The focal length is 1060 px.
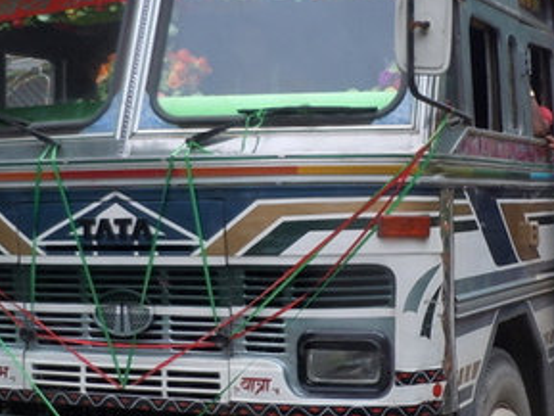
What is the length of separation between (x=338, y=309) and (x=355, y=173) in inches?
18.7

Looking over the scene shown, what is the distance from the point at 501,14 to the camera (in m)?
4.77

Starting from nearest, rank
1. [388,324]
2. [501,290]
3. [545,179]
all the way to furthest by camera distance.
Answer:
[388,324]
[501,290]
[545,179]

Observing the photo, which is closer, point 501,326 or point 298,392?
point 298,392

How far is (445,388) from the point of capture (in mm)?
3681

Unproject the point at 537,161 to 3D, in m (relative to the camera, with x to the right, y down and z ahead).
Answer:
(1.27, -0.22, 5.07)

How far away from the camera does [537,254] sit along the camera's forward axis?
4.95 metres

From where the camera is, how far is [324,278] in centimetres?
367

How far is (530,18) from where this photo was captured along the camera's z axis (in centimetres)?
526

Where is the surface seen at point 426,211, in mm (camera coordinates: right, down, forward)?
(522, 13, 3652)

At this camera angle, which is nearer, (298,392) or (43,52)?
(298,392)

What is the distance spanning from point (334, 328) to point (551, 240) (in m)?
1.98

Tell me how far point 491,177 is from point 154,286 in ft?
4.77

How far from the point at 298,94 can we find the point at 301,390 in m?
1.08

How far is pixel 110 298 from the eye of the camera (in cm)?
400

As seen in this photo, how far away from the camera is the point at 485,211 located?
4.26 meters

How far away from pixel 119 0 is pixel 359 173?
134cm

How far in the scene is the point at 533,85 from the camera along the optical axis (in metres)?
5.35

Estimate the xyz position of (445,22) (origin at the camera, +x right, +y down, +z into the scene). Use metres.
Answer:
(0.58, -0.64, 3.62)

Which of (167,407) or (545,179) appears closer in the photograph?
(167,407)

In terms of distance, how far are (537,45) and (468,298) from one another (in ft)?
6.22

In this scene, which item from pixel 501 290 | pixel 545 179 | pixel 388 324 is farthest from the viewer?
pixel 545 179

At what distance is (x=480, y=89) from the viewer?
447cm
